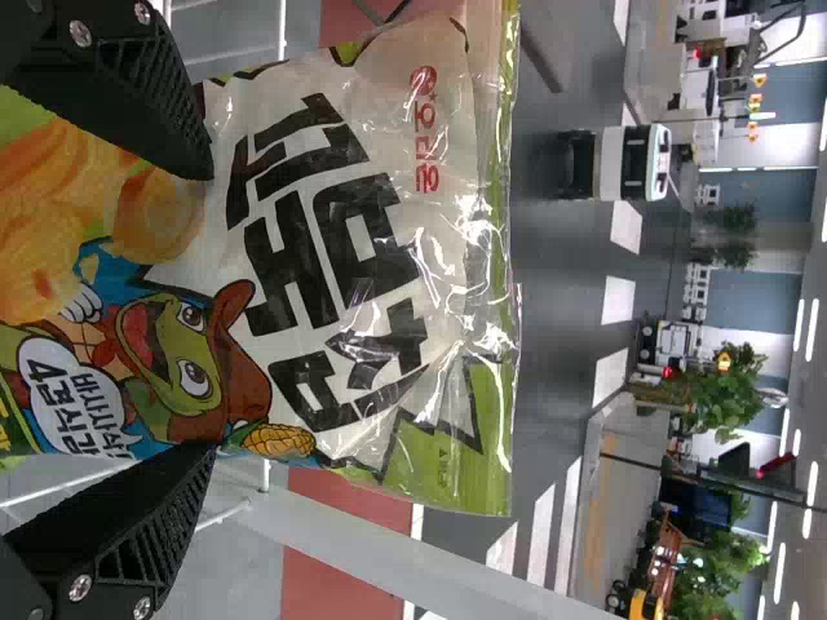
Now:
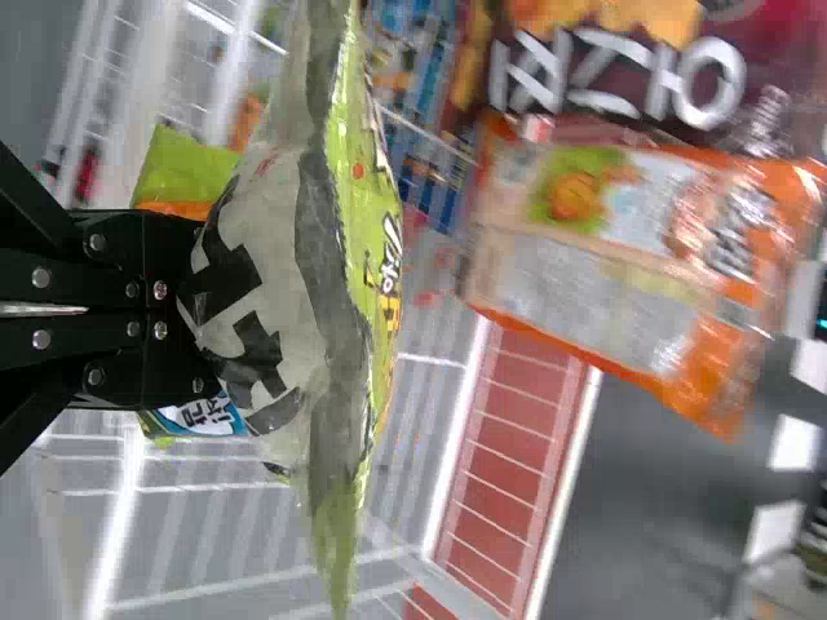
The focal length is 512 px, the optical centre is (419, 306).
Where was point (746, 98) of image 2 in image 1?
out of view
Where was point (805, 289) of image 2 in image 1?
[611, 154]
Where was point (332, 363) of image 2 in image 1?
moved
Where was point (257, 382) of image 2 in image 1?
moved
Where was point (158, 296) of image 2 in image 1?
moved
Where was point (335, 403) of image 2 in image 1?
moved
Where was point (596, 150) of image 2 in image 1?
out of view
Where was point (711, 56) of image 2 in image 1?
out of view
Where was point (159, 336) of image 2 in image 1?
moved
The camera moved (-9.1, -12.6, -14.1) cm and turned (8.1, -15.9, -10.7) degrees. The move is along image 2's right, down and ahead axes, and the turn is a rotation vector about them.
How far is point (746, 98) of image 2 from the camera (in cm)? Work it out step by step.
In image 1: out of view, so can't triangulate
Estimated depth ≈ 30.4 cm
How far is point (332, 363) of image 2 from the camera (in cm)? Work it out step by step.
In image 1: it moved, so can't triangulate
Estimated depth ≈ 10.7 cm
